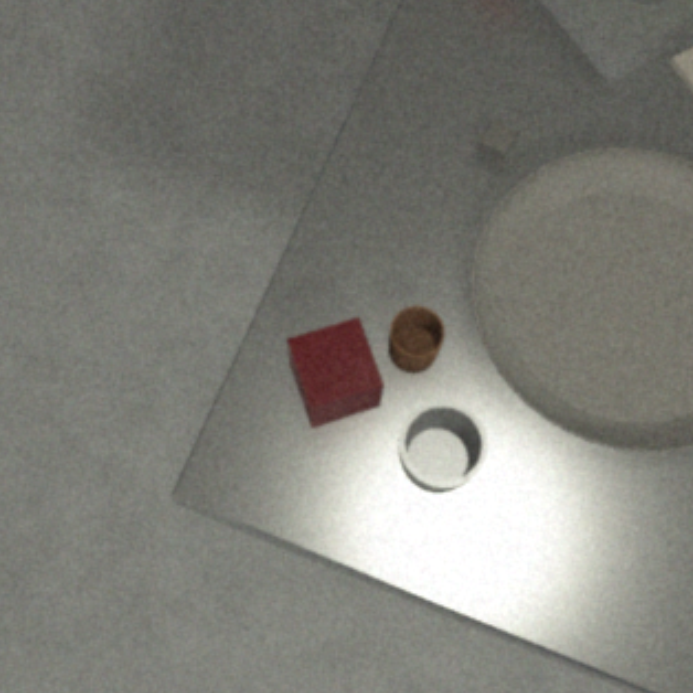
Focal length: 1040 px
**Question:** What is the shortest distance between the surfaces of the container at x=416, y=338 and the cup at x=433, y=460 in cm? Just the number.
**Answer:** 3.0

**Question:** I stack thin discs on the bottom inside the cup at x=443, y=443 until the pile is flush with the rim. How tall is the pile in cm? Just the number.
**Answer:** 3.8

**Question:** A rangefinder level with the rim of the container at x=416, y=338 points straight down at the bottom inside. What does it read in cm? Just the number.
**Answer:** 3.1

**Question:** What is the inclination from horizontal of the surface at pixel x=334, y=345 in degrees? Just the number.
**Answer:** 0

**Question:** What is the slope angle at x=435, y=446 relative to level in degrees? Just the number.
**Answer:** 0

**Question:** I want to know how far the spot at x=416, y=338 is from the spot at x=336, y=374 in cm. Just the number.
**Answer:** 7.8

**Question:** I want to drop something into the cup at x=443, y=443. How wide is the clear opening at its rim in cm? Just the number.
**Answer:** 4.7

